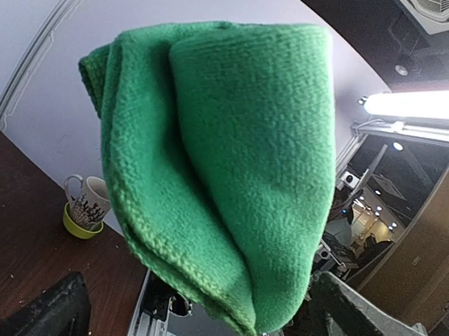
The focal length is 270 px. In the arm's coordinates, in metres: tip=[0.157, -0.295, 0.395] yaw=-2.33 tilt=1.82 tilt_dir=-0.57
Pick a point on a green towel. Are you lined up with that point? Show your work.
Green towel: pixel (215, 110)
Where the gripper would land, going straight down: (200, 291)
Error right in the picture: about -0.036 m (measured parallel to the ground, though from here the point appears right of the landing spot)
Error up in the picture: about -0.005 m (measured parallel to the ground, though from here the point appears above the landing spot)
Picture right, in the arm's axes = (cos(yaw), sin(yaw)) = (cos(-2.33), sin(-2.33)) = (-0.688, -0.725)
Picture up, in the arm's axes = (-sin(yaw), cos(yaw)) = (0.725, -0.688)
Move = error right * picture right + error up * picture up = -0.036 * (-0.688, -0.725) + (-0.005) * (0.725, -0.688) = (0.021, 0.030) m
Goal = tip + move = (0.157, -0.295) + (0.021, 0.030) = (0.178, -0.265) m
Length of the move = sqrt(0.021^2 + 0.030^2) = 0.037 m
Lined up (within 0.02 m)? 0.037 >= 0.02, so no
